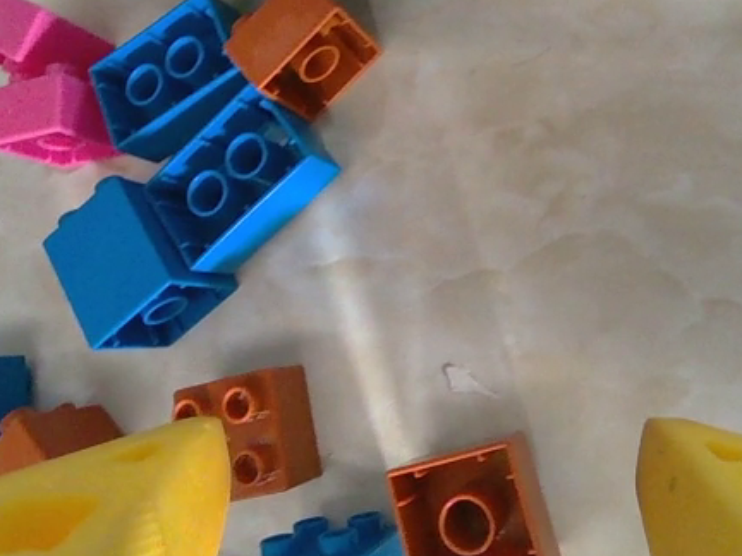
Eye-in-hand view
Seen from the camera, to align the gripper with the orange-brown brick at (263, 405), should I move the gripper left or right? left
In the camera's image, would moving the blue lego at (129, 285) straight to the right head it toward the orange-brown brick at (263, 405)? yes
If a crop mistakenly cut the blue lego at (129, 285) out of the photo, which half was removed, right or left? left
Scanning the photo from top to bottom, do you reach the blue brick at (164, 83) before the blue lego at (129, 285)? yes
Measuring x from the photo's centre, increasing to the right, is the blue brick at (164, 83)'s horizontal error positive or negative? negative
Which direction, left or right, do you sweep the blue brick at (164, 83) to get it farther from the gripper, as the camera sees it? left
